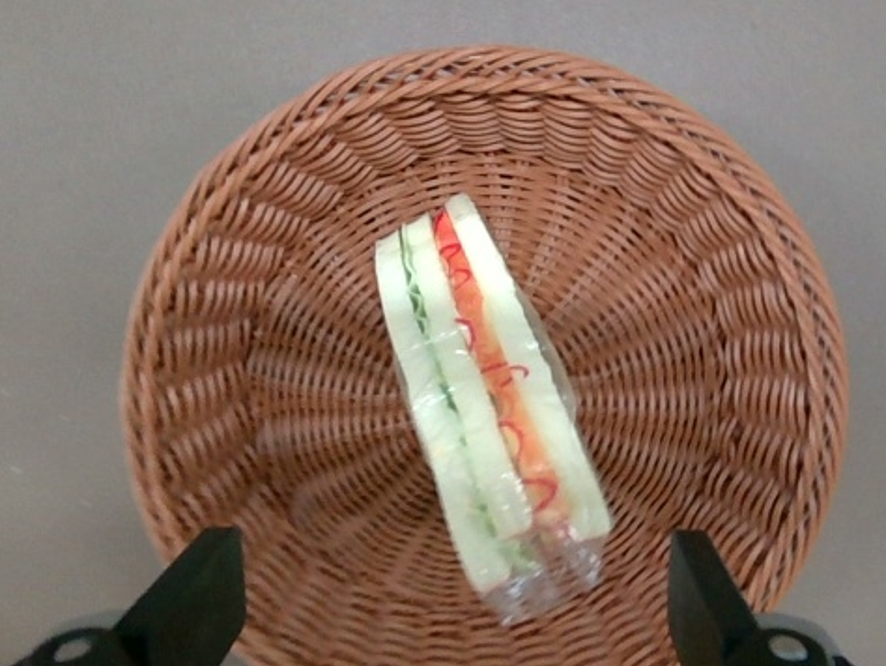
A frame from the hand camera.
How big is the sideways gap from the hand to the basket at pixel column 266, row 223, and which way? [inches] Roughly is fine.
4 inches to the left
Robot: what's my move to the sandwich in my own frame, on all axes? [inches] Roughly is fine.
0 inches to the right, 0 inches up, 3 inches forward
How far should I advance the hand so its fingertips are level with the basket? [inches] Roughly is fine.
6 inches
